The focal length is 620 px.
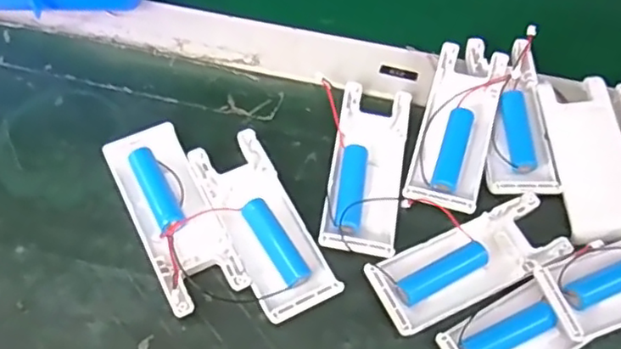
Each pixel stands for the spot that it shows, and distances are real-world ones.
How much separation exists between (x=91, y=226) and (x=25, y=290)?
0.143 ft

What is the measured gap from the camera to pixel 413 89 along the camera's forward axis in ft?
1.241

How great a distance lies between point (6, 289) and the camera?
11.77 inches

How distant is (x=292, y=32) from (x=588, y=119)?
0.184 meters

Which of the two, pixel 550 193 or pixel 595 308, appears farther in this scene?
pixel 550 193

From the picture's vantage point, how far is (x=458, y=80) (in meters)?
0.369

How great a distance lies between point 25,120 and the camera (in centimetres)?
34.9

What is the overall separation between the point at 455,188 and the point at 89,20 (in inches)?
9.52

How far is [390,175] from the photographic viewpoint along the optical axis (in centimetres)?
34.6

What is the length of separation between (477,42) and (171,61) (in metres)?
0.187

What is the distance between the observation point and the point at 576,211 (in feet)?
1.107

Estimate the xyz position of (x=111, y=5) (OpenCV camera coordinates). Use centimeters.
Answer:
(-12.3, -10.4, 38.2)

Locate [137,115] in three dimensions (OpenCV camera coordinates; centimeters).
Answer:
(-10.1, -3.4, 35.8)

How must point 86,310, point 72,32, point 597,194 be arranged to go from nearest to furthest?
1. point 86,310
2. point 597,194
3. point 72,32

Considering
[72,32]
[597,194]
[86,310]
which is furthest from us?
[72,32]

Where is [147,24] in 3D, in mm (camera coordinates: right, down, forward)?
(-103, -94, 388)

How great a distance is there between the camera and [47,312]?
29.6 cm

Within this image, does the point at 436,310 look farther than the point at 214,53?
No

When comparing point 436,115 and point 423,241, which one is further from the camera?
point 436,115

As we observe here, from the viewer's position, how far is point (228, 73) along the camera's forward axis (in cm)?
37.6

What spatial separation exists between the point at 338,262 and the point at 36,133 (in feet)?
0.605

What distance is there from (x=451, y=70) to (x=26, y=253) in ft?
0.842

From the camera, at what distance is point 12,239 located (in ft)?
1.024
